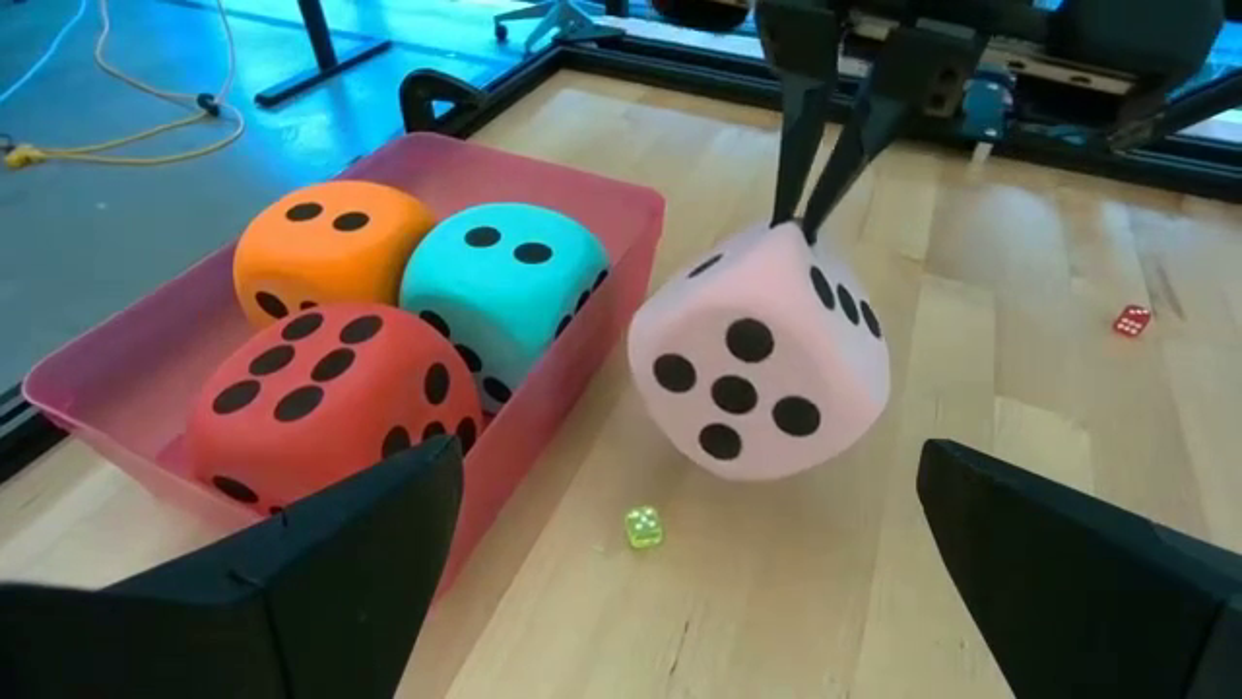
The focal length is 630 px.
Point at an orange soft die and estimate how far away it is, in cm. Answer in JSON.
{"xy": [325, 245], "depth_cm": 28.1}
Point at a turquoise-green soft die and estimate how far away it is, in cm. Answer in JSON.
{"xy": [507, 270], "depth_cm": 27.7}
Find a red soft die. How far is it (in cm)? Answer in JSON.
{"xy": [346, 385], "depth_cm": 21.0}
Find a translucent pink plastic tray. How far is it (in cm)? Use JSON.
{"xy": [113, 387], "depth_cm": 29.2}
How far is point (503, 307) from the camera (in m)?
0.265
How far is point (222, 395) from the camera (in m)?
0.217
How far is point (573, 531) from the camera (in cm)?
28.2
